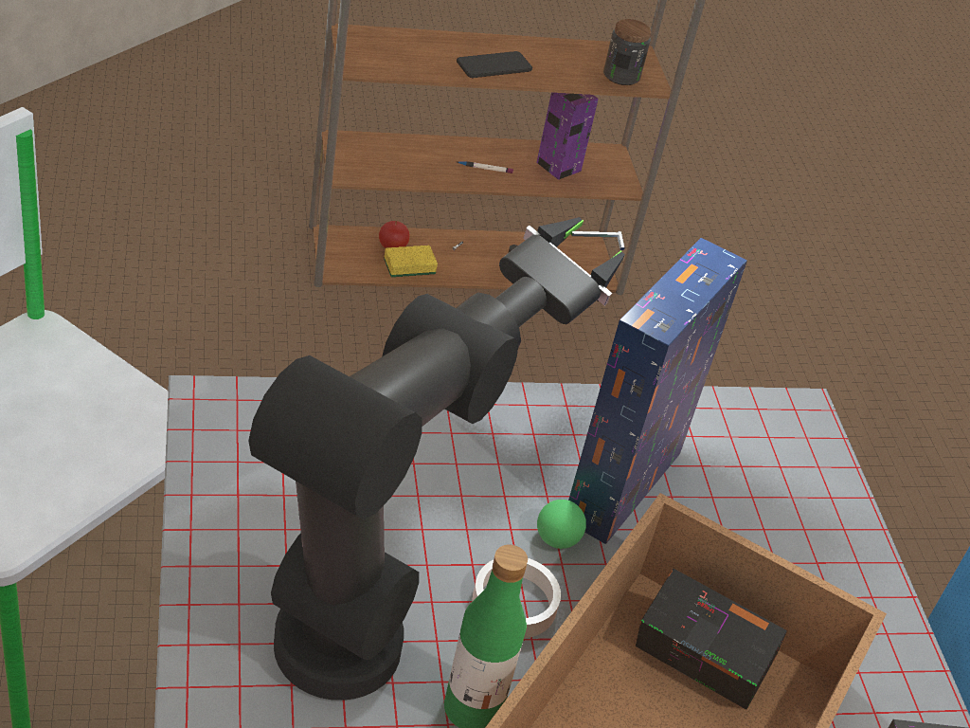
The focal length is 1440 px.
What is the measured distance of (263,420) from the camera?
1.17 m

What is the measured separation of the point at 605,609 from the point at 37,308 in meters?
1.27

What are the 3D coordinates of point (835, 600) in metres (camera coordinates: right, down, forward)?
(0.357, 0.241, 1.466)

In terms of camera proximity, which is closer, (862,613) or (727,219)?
(862,613)

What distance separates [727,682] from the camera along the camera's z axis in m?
1.46

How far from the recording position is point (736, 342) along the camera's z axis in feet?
11.01

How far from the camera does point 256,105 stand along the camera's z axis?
378.4 centimetres

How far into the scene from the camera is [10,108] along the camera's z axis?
3606 mm

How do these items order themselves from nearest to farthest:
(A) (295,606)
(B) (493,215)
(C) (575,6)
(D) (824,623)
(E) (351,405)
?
(E) (351,405)
(A) (295,606)
(D) (824,623)
(B) (493,215)
(C) (575,6)

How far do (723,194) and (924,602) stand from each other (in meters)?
1.36

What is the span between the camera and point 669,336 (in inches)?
56.49

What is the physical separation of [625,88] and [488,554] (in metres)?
1.70

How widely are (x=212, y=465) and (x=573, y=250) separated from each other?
2.00 metres

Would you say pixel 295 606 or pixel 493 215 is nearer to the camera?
pixel 295 606

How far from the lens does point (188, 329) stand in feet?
10.18

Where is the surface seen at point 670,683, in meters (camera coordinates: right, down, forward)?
(0.192, 0.332, 1.492)

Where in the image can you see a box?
(654, 385)

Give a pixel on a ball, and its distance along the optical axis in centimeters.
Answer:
(561,523), 157.4 centimeters

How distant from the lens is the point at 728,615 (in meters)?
1.47
